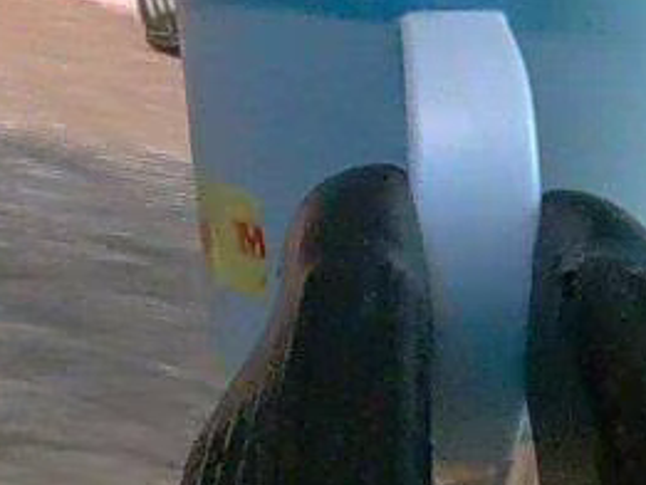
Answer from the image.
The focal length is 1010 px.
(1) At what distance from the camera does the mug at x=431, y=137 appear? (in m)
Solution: Approximately 0.093 m.
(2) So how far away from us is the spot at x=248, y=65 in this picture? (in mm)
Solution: Estimated at 138 mm.
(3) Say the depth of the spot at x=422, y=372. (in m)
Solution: It's roughly 0.069 m from the lens.
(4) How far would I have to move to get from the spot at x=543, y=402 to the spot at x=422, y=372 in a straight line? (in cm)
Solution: About 1.8 cm, straight-line.
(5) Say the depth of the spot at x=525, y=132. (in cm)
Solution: It's about 9.3 cm away.
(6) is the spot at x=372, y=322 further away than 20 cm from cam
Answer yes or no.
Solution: no
